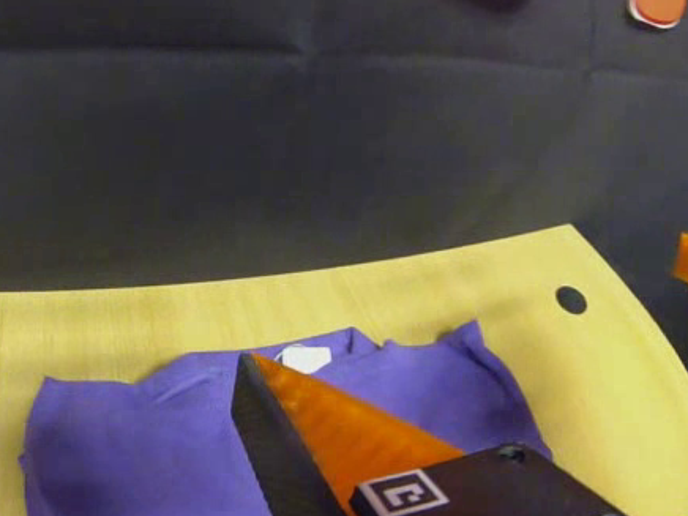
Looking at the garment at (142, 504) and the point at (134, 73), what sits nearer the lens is the point at (134, 73).
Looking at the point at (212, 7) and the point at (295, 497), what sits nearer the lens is the point at (295, 497).
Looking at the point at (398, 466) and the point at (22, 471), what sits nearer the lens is the point at (398, 466).
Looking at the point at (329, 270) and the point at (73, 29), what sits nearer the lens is the point at (73, 29).
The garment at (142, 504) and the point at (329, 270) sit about 14 inches from each other.
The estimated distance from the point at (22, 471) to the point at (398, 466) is 15 inches.
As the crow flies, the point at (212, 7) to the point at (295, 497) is 11 inches.
